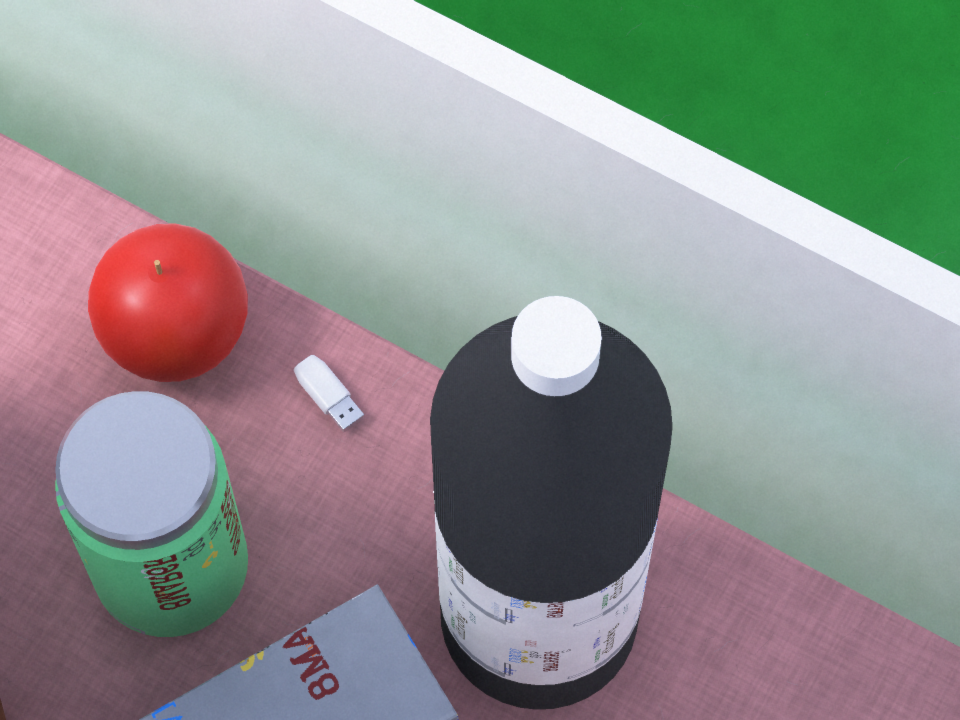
* **the plug seen at x=328, y=392 camera distance (metres):** 1.191
* **the spot at pixel x=204, y=479 depth (metres):** 1.044
* **the spot at pixel x=314, y=365 camera distance (metres):** 1.196
* **the bottle seen at x=546, y=501 z-depth (metres):** 0.917
* **farther from viewpoint the spot at pixel x=334, y=174 vs the spot at pixel x=542, y=685:** spot at pixel x=334, y=174
* **the spot at pixel x=416, y=365 camera distance (metres):** 1.205
* **the jar seen at x=152, y=513 distance from viewpoint (metres):** 1.039
